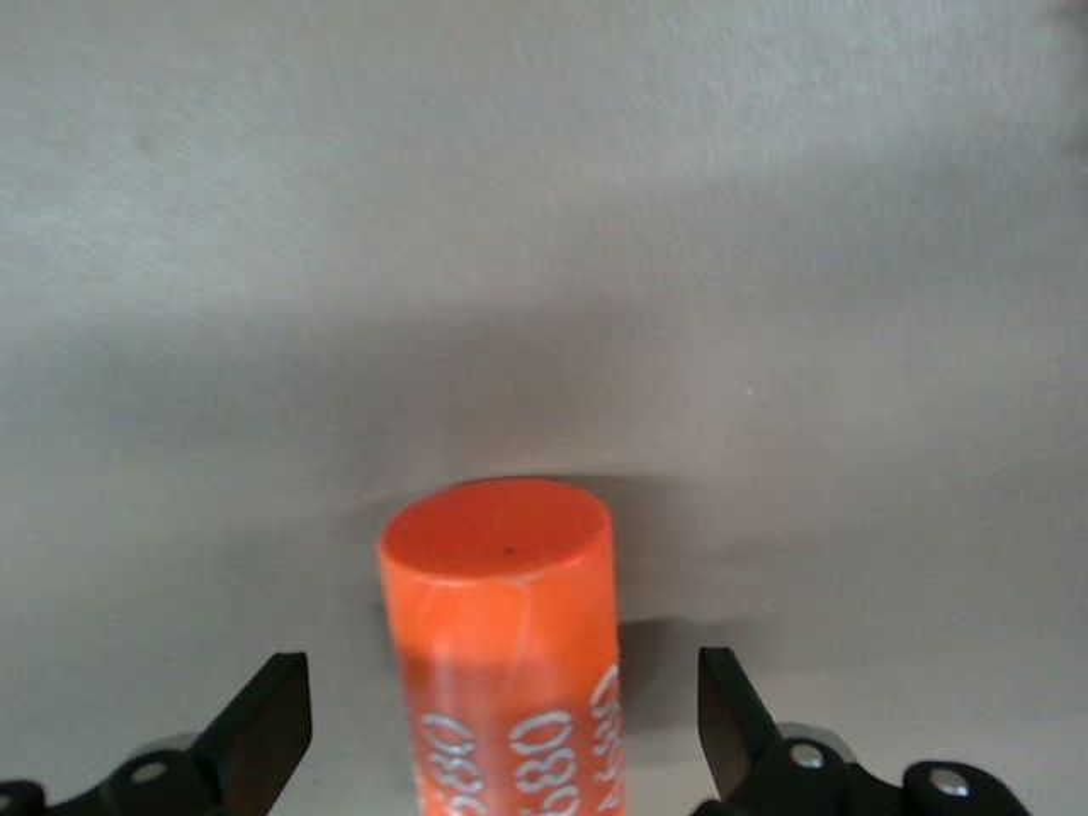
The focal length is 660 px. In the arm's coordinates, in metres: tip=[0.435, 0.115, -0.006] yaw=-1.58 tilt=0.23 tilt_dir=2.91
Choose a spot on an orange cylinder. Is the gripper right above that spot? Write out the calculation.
Orange cylinder: pixel (497, 568)
Where the gripper would land: (508, 664)
Offset right in the image ≈ 0.004 m
Offset up in the image ≈ 0.047 m
Image right, in the arm's axes = (cos(yaw), sin(yaw)) = (cos(-1.58), sin(-1.58)) = (-0.009, -1.000)
Image up, in the arm's axes = (-sin(yaw), cos(yaw)) = (1.000, -0.009)
Move = offset right × image right + offset up × image up = 0.004 × (-0.009, -1.000) + 0.047 × (1.000, -0.009) = (0.047, -0.004) m
Target = tip + move = (0.435, 0.115) + (0.047, -0.004) = (0.482, 0.111) m
Distance to move = √(0.047² + (-0.004)²) = 0.047 m
Lined up (within 0.02 m)? 0.047 ≥ 0.02, so no
